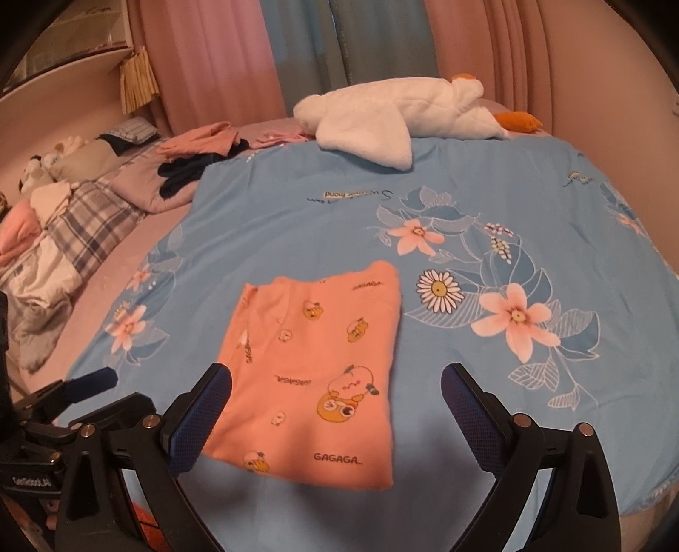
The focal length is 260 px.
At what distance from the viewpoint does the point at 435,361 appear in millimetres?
234

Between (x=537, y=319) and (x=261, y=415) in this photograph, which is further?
(x=537, y=319)

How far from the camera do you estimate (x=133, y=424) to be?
82 mm

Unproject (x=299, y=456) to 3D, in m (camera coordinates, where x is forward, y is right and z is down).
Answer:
(0.160, -0.030, 0.133)

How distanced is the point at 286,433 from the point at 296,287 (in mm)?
177

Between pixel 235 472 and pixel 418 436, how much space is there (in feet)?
0.55

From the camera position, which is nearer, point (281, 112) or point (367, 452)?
point (367, 452)

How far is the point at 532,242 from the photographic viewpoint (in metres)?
0.33

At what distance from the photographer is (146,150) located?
3.073 ft

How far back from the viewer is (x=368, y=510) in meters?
0.14

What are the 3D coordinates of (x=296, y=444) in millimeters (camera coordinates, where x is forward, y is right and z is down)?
(167, -33, 126)

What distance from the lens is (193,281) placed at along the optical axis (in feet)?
1.36

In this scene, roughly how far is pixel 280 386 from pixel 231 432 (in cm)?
6.3

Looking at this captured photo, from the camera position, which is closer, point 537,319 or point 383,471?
point 383,471

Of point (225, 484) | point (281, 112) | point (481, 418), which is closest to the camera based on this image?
point (481, 418)

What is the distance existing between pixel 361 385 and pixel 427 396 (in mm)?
72

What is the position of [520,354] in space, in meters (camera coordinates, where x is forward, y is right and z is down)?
(0.211, 0.185, 0.077)

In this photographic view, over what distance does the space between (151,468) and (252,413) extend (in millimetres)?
170

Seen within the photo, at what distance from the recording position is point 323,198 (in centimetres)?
53.2

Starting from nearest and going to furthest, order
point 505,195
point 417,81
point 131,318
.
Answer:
point 131,318 < point 505,195 < point 417,81

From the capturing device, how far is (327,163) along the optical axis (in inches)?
23.57

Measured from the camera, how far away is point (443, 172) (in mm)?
505

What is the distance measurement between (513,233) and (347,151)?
402 millimetres
